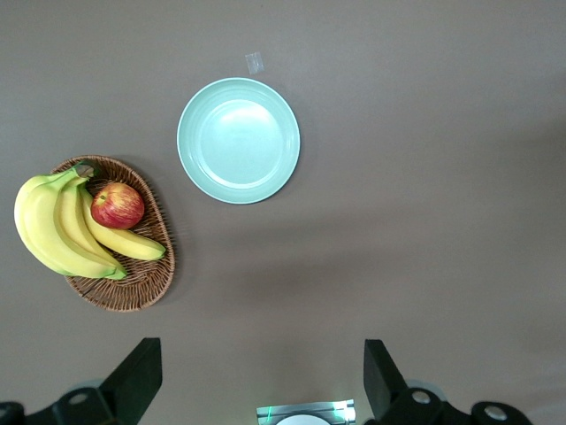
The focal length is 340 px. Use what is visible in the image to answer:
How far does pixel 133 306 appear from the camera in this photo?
0.61 m

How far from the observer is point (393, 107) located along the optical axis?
546 millimetres

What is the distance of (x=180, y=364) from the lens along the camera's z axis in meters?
0.66

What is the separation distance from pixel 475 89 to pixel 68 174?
635mm

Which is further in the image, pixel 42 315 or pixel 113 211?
pixel 42 315

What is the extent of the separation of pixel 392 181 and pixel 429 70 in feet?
0.59

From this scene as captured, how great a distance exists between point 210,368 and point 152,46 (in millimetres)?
581

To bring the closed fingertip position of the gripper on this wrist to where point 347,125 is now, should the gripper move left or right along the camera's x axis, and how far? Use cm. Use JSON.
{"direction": "right", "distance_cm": 11.0}

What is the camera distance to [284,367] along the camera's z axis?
656mm

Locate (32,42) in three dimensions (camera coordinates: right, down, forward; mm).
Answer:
(-404, -278, 543)

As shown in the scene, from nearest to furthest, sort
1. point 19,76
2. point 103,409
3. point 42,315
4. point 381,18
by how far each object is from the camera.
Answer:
point 103,409, point 381,18, point 19,76, point 42,315

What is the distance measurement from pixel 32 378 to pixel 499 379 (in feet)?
3.00

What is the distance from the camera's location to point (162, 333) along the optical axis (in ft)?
2.13

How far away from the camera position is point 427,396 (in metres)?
0.10

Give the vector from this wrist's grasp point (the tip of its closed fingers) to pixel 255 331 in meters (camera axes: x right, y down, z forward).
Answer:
(-0.047, 0.153, 0.477)

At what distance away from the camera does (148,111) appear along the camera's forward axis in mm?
560

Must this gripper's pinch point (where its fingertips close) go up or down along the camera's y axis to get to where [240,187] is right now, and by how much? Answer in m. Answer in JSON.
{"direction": "up", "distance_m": 0.111}

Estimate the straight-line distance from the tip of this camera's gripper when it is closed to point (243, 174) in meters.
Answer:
0.43

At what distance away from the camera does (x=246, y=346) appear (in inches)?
25.53

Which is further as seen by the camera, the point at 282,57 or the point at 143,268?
the point at 143,268

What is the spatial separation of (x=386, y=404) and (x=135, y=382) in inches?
3.51

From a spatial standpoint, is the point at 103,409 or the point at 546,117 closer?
the point at 103,409

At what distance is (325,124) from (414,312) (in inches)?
14.67

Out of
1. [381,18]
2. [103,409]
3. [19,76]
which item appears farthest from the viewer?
[19,76]

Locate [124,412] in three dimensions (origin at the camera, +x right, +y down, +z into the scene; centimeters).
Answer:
(-5.5, 6.6, 11.5)

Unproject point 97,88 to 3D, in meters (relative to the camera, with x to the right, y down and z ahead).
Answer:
(-0.307, -0.209, 0.555)

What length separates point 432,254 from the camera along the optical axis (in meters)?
0.60
